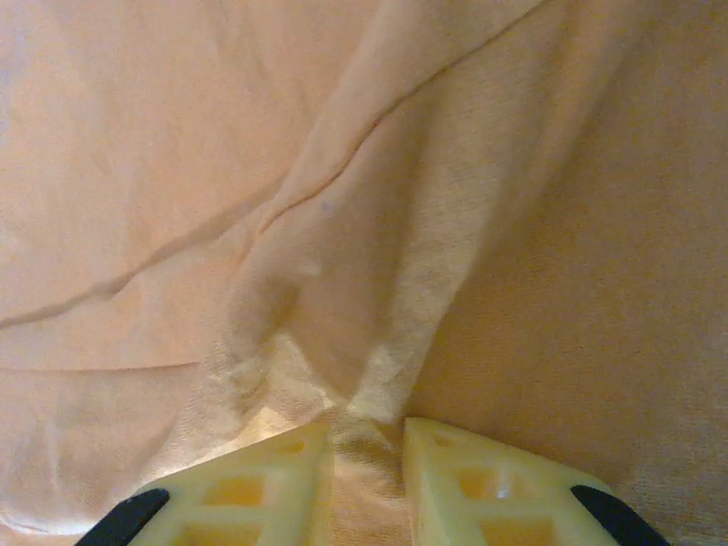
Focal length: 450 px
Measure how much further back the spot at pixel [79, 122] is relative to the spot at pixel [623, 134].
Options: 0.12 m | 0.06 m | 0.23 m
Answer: 0.06 m
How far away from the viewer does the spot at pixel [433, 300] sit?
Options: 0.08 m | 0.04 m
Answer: 0.08 m
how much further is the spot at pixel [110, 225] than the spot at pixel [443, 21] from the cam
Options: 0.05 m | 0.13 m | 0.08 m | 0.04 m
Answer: 0.05 m
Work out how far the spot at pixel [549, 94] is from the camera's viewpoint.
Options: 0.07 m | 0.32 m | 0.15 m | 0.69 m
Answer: 0.07 m
